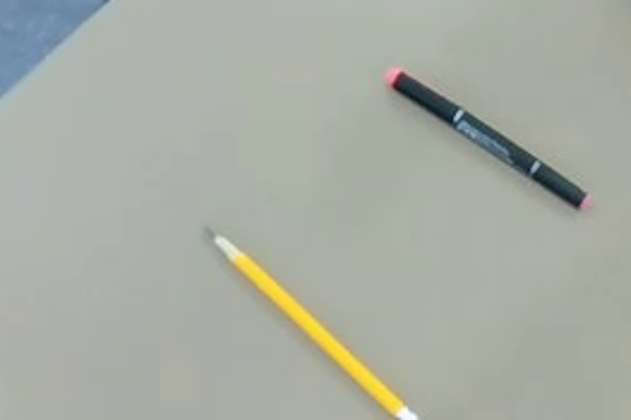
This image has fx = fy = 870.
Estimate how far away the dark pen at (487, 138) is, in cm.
49.7
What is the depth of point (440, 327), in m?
0.45
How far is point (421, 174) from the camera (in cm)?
48.0
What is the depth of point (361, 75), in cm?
50.4
